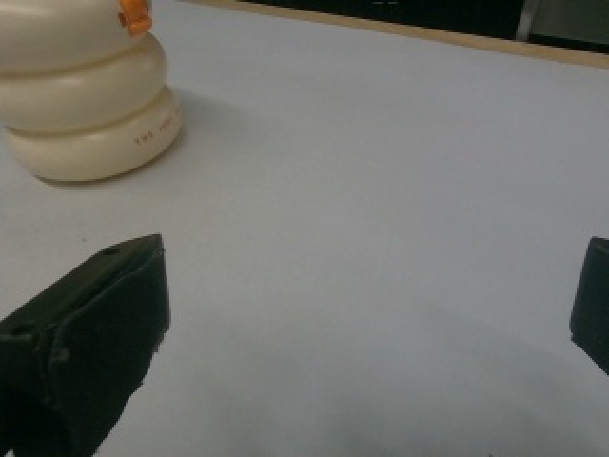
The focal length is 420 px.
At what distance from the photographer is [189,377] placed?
15.5 cm

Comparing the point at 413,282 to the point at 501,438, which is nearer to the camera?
the point at 501,438

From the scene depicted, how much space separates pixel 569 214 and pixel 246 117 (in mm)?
216

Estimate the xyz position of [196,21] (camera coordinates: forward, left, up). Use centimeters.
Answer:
(48.5, 12.4, 24.0)

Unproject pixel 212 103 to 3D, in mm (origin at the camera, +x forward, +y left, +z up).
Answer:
(323, 71, 96)

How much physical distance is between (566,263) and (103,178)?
0.26 metres

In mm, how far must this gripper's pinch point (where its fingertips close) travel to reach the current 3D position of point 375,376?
61

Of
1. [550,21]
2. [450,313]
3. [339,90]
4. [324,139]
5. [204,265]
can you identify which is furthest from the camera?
[550,21]

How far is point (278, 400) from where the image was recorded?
146 mm

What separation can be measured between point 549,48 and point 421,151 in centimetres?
27.8

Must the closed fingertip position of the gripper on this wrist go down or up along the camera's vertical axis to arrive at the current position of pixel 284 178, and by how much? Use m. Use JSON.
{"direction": "up", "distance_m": 0.036}

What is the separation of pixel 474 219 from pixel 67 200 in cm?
22.4

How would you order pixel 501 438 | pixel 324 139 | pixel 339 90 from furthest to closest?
pixel 339 90 → pixel 324 139 → pixel 501 438

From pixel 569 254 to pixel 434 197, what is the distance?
0.230ft

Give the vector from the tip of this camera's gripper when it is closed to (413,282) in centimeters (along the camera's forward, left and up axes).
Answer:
(6.8, -3.3, -1.7)

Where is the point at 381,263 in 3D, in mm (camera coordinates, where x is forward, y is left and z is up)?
(189, -36, -16)

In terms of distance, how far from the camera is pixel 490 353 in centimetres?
15.2

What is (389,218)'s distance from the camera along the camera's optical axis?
21.1 cm

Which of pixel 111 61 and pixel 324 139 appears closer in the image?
pixel 111 61

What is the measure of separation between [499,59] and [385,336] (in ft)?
0.99

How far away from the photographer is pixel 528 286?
173 millimetres

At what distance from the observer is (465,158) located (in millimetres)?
245

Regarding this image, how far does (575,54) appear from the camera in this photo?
0.39 metres

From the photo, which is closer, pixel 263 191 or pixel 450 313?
pixel 450 313

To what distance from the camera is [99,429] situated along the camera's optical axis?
2.59 inches

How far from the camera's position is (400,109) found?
296mm

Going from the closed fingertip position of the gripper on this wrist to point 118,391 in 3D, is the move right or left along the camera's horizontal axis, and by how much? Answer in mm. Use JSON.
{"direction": "left", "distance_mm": 46}
